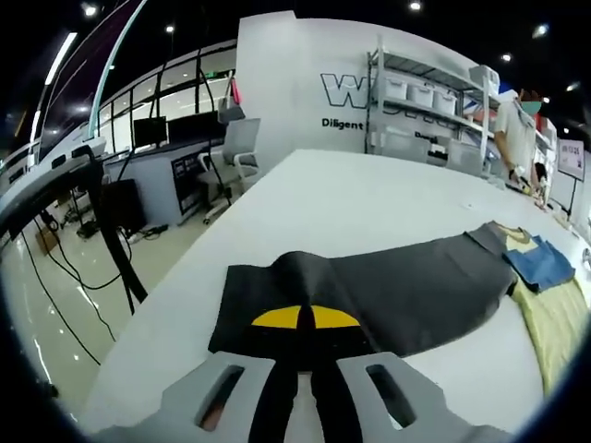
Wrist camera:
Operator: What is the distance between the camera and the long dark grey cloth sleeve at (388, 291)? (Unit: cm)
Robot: 13.9 cm
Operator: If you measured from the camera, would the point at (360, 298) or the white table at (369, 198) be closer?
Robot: the point at (360, 298)
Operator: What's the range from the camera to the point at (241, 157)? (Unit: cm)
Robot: 162.3 cm
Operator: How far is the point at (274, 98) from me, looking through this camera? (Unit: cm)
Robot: 208.9 cm
